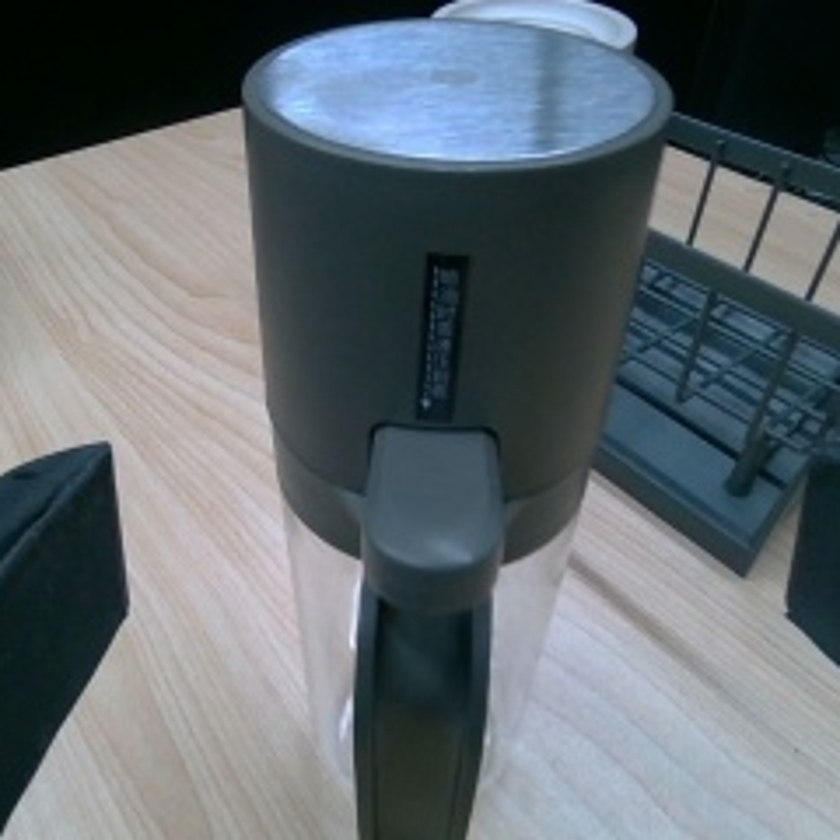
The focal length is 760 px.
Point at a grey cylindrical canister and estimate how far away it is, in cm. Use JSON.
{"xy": [456, 138], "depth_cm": 8.7}
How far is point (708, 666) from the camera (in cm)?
23.9
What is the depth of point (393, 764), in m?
0.108
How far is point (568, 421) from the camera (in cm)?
11.2
